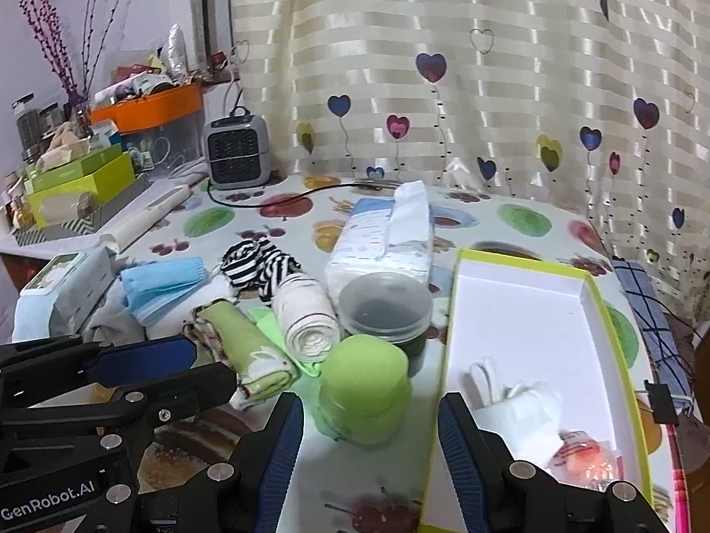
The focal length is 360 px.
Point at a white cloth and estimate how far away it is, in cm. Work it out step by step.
Location: (310, 327)
Endpoints: (280, 328), (332, 308)
Size in pixels = √((332 − 280)² + (328 − 308)²) = 56 px
Real size ≈ 4.2 cm
Depth = focal length × real size / size in pixels = 360 × 4.2 / 56 = 27.0 cm
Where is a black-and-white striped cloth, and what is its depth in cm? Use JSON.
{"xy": [258, 265], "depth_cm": 35.2}
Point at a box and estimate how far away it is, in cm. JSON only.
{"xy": [116, 175], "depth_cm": 58.7}
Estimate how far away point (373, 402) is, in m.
0.20
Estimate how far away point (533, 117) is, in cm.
56.7
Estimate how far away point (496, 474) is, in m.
0.08
